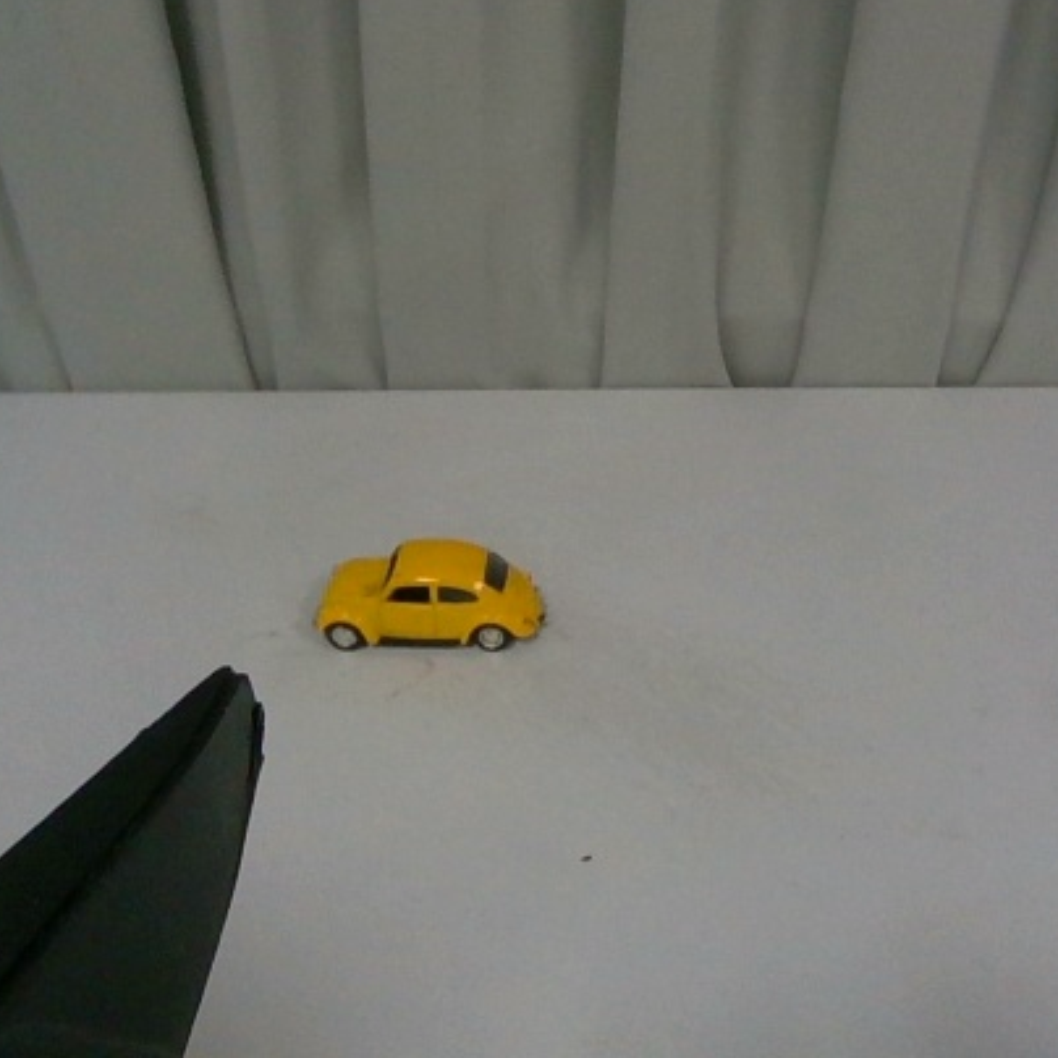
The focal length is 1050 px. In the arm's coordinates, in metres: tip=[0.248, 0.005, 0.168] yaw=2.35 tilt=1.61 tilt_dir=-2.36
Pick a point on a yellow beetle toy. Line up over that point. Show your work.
Yellow beetle toy: pixel (433, 603)
Where the gripper would land: below the picture
Error right in the picture ~ -0.063 m
Error up in the picture ~ 0.294 m
Picture right, in the arm's axes = (cos(yaw), sin(yaw)) = (cos(2.35), sin(2.35)) = (-0.703, 0.711)
Picture up, in the arm's axes = (-sin(yaw), cos(yaw)) = (-0.711, -0.703)
Move = error right * picture right + error up * picture up = -0.063 * (-0.703, 0.711) + 0.294 * (-0.711, -0.703) = (-0.165, -0.251) m
New position = tip + move = (0.248, 0.005) + (-0.165, -0.251) = (0.083, -0.246) m
Length of the move = sqrt((-0.165)**2 + (-0.251)**2) = 0.300 m
Lined up before the move (within 0.02 m)? 0.300 >= 0.02, so no
